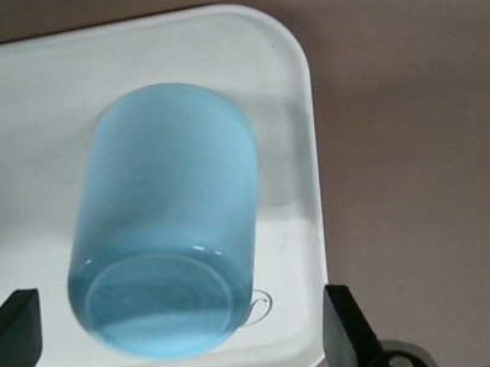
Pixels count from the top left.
| sideways offset of the blue cup from fingertips (m; use signs: + is left) | 0.004 |
